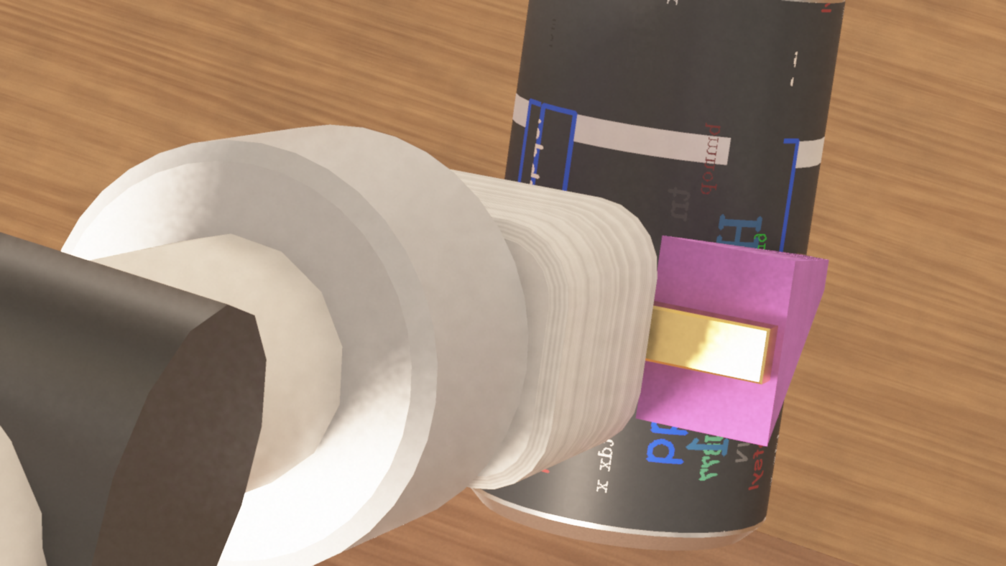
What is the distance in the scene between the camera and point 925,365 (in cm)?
201.1

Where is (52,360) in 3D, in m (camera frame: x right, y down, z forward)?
(-0.057, 0.010, 0.404)

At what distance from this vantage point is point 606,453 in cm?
65.8

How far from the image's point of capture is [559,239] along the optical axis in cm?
52.8

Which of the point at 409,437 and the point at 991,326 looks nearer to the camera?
the point at 409,437

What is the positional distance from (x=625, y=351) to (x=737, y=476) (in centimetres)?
12.0

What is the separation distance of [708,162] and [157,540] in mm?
252

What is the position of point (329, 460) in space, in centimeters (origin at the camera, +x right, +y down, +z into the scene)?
(-2.7, 2.7, 48.9)

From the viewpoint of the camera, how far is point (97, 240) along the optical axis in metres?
0.500

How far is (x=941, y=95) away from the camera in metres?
2.190

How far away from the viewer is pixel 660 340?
0.568 m

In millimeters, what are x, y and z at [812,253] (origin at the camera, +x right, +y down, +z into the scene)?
(201, -19, 2080)

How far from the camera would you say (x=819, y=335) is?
6.653ft

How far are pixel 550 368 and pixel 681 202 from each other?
0.132m

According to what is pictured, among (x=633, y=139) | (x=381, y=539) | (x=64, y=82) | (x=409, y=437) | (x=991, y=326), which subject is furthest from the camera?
(x=64, y=82)

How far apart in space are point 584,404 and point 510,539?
13.45 inches

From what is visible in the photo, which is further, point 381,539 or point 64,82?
point 64,82

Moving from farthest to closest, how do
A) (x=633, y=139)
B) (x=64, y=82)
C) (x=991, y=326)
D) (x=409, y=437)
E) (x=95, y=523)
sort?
(x=64, y=82) > (x=991, y=326) > (x=633, y=139) > (x=409, y=437) > (x=95, y=523)

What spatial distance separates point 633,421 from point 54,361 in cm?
26.7

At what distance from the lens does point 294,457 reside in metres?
0.483

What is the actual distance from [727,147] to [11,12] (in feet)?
5.385

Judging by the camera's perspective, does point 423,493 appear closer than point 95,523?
No

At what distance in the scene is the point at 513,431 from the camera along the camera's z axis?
1.726ft
